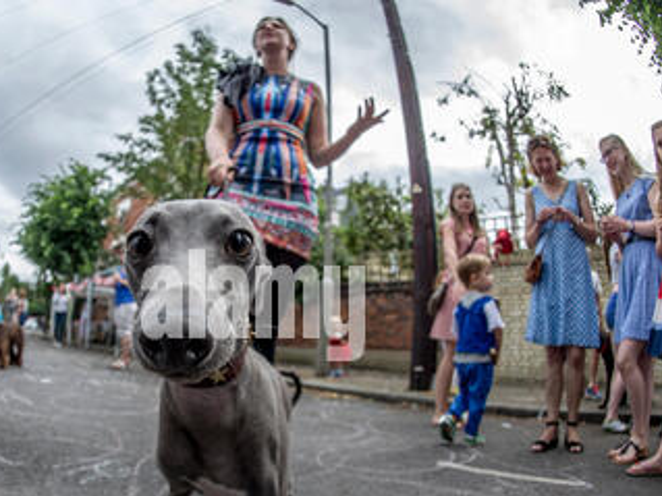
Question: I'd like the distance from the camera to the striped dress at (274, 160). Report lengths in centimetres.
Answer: Roughly 333.8 cm.

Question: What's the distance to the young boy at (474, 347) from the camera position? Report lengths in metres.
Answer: Roughly 2.792 m.

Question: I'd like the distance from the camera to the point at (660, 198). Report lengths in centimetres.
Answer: Roughly 177.2 cm.

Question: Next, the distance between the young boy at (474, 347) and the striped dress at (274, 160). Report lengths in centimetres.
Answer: Roughly 135.7 cm.

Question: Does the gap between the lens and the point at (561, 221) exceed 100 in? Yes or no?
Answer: No.

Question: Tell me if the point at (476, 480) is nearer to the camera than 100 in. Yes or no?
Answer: No.

